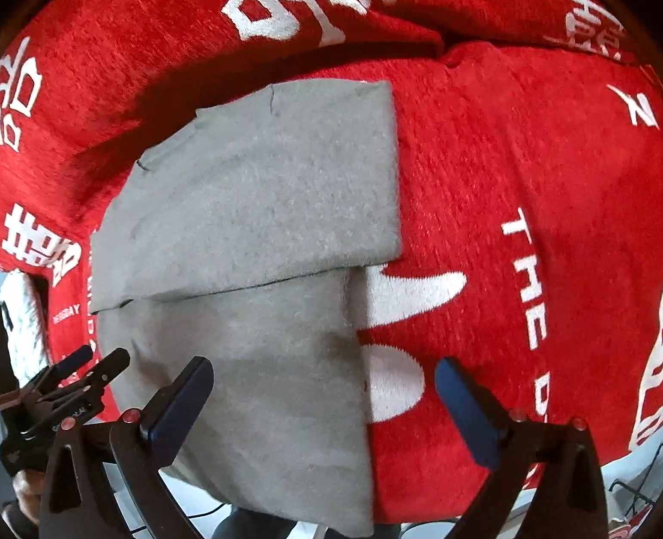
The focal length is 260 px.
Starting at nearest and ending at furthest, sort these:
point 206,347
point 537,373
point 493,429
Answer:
point 493,429, point 537,373, point 206,347

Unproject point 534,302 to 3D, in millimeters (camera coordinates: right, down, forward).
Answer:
(138, 20, 139)

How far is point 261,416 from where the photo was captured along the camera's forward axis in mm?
165

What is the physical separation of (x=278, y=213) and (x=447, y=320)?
13.7 centimetres

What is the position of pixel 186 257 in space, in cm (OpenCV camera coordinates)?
(-12.1, -1.2, 19.7)

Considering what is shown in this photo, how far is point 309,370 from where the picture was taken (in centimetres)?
16.2

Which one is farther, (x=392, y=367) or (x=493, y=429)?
(x=392, y=367)

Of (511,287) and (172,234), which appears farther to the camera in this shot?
(172,234)

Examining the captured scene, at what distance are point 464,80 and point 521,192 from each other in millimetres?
117

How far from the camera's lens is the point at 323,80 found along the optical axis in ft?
0.629

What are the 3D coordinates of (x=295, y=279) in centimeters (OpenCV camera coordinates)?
(-2.4, 0.7, 17.7)

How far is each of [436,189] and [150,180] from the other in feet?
1.061

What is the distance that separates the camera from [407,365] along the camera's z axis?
15.3 cm

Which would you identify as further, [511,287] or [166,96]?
[166,96]

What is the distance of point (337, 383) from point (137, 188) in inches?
13.80

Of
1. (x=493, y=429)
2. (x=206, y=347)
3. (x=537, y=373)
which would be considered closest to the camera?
(x=493, y=429)

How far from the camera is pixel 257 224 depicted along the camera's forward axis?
7.48 inches

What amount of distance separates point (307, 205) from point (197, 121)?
19.7 cm

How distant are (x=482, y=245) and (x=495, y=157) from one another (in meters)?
0.073

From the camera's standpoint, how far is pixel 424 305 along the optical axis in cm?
15.5

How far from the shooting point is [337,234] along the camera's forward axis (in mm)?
164

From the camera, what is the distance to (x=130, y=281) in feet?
0.705

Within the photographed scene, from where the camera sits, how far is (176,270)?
0.643ft
